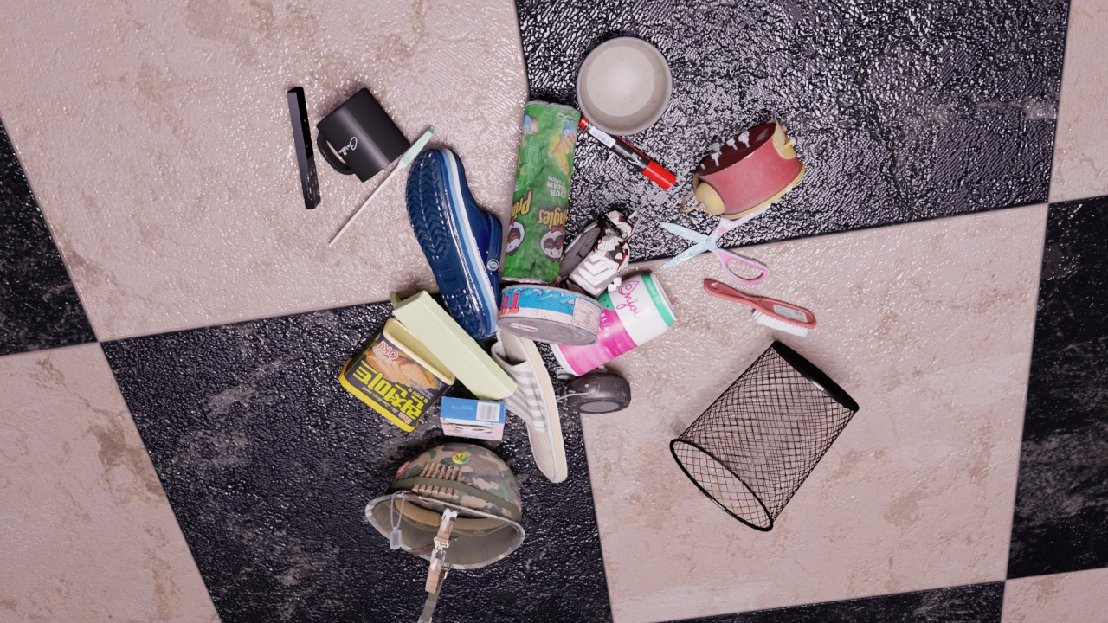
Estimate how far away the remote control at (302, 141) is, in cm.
100.9
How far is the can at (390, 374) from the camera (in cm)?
112.6
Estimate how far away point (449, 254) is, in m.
0.991
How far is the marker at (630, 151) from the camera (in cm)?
102.1
